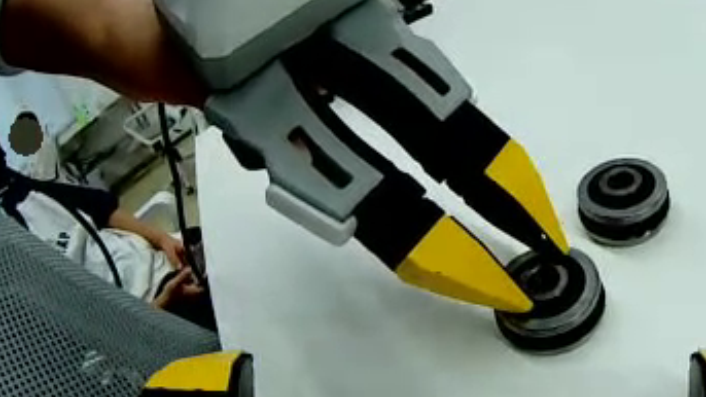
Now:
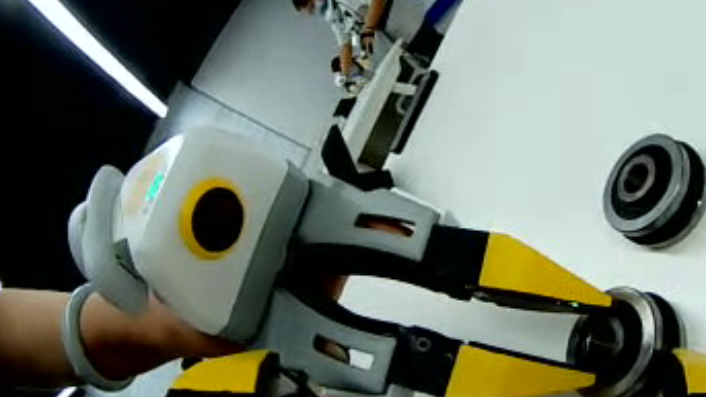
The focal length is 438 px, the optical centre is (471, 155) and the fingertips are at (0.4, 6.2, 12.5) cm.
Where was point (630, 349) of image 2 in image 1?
[565, 298]
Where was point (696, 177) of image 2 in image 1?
[663, 209]
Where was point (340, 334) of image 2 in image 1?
[325, 140]
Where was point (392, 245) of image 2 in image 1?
[419, 91]
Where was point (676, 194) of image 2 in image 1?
[644, 211]
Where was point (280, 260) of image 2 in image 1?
[301, 36]
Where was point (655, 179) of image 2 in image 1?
[635, 191]
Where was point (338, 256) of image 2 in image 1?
[354, 69]
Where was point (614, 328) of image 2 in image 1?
[559, 274]
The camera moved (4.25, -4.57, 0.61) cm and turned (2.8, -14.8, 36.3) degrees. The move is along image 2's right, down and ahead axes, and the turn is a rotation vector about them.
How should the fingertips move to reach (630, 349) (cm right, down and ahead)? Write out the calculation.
In image 1: (565, 298)
Lens distortion: large, but it mostly cancels out here
Corrected for the turn = (565, 298) rotated by (-2.8, 14.8, -36.3) degrees = (775, 206)
Shift in x = 775 - 630 = 145 px
Pixels from centre = 775 - 471 = 304 px
Depth = (focal length * move right - pixels from centre * move ahead) / shift = (438 * 4.25 - 304 * 0.61) / 145 = (1861.5 - 185.44) / 145 = 1676.06 / 145 = 11.6 cm
Right of the camera ≈ 4.8 cm
Down from the camera ≈ 5.8 cm
Offset = (right, down, depth) - fingertips = (4.8, 5.8, 11.6) - (0.4, 6.2, 12.5) = (4.4, -0.4, -0.9) cm
Between the fingers? maybe
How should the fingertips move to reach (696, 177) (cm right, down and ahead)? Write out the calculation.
In image 1: (663, 209)
Lens distortion: too large to triangulate
Depth ≈ 14.2 cm
Right of the camera ≈ 8.1 cm
Down from the camera ≈ 0.8 cm
Offset = (right, down, depth) - fingertips = (8.1, 0.8, 14.2) - (0.4, 6.2, 12.5) = (7.7, -5.4, 1.7) cm
Between the fingers? no
